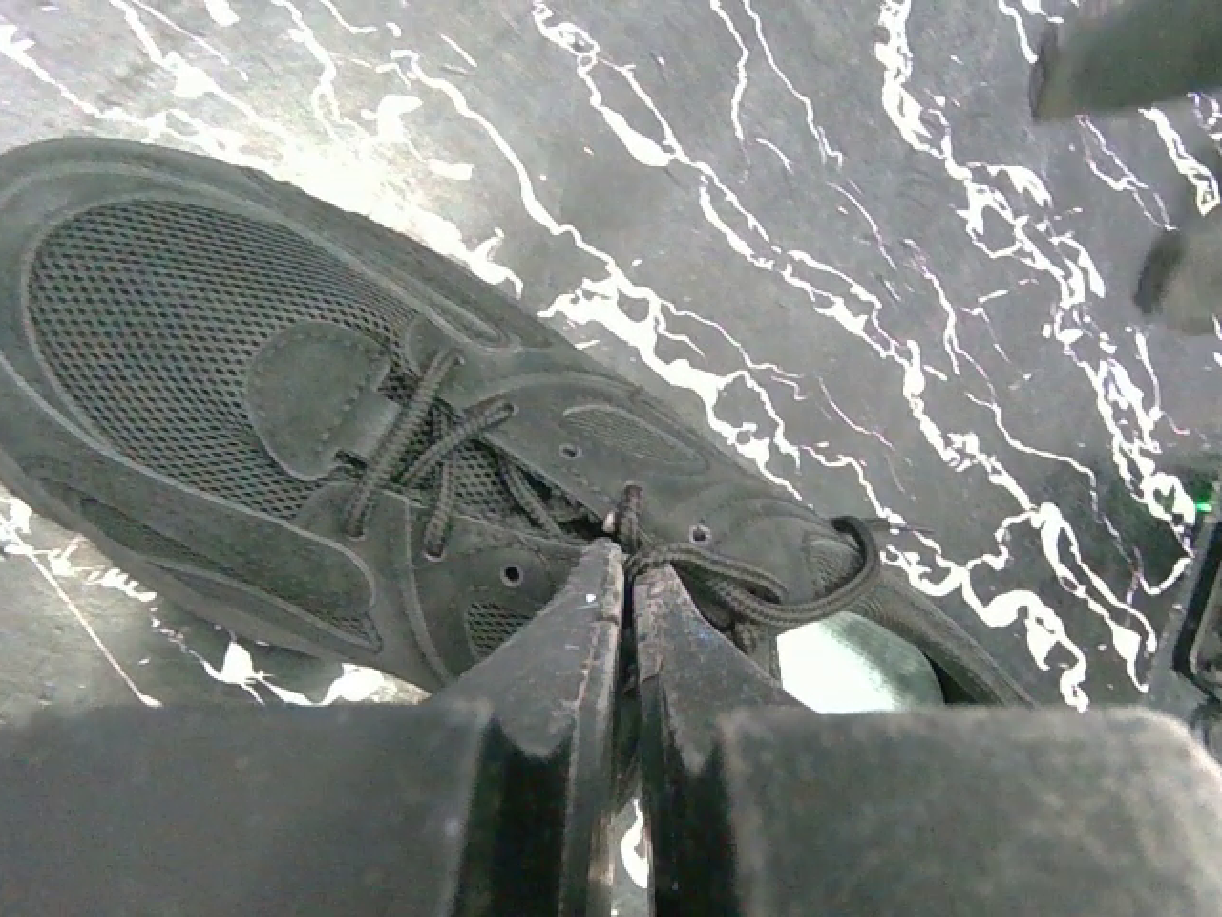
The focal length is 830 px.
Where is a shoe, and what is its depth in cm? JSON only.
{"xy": [247, 386], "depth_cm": 14.5}
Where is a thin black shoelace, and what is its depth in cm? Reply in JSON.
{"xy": [736, 581], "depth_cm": 15.9}
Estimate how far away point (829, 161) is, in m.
0.306
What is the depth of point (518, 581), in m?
0.158
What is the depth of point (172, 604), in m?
0.200
